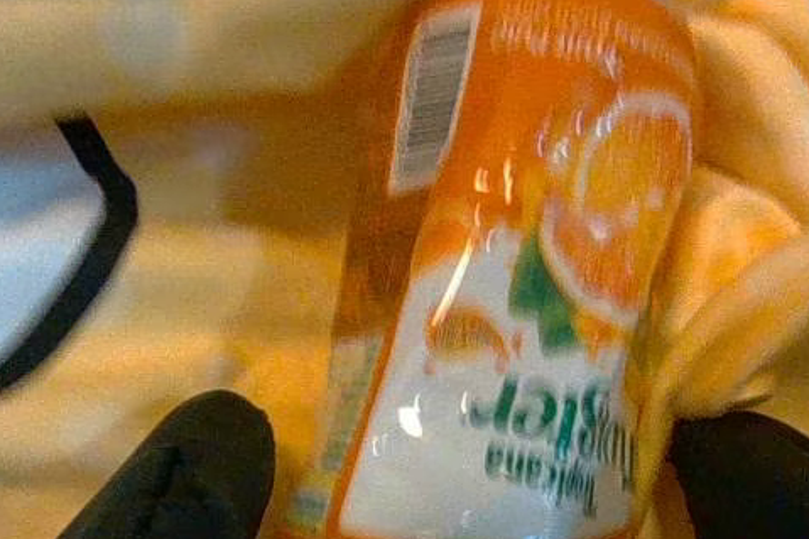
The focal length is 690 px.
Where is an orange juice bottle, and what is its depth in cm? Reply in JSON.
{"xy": [465, 495], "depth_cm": 8.1}
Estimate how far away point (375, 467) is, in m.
0.08
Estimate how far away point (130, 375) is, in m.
0.11
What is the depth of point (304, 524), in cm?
8.7
